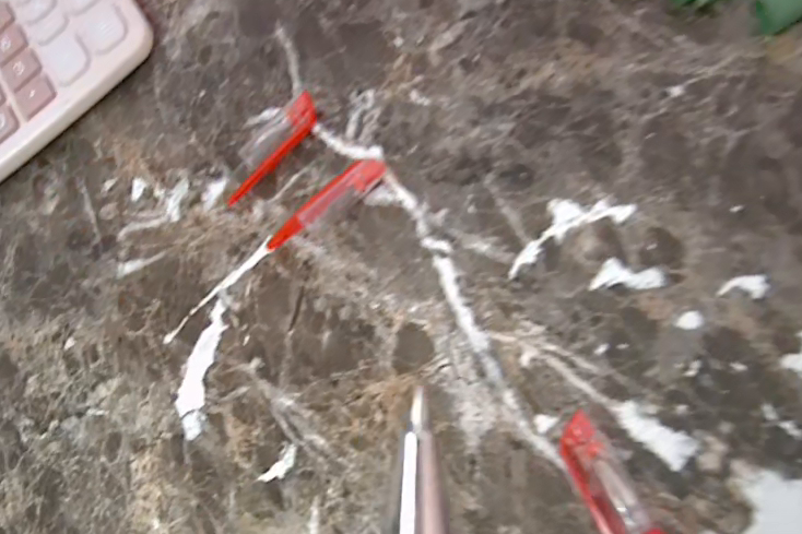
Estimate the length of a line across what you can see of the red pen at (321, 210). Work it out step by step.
Physical size ≈ 5.1 cm
Edge pixels: (273, 251), (380, 161)
Size in the image = √((380 - 273)² + (251 - 161)²) = 140 px
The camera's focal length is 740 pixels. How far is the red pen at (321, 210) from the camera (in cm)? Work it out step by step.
Distance = focal length · physical size / size in the image = 740 · 5.1 / 140 = 27.0 cm
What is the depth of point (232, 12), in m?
0.33
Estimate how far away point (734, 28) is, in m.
0.25
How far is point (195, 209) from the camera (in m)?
0.30
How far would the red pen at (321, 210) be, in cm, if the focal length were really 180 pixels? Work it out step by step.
Distance = focal length · physical size / size in the image = 180 · 5.1 / 140 = 6.6 cm
